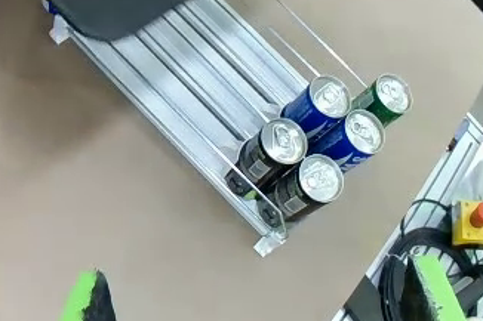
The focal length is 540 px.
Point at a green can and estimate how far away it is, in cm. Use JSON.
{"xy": [387, 98], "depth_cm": 59.3}
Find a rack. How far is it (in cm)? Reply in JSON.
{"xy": [209, 79], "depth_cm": 69.0}
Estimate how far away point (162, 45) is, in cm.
68.9
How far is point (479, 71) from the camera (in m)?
0.904
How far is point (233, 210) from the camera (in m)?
0.633
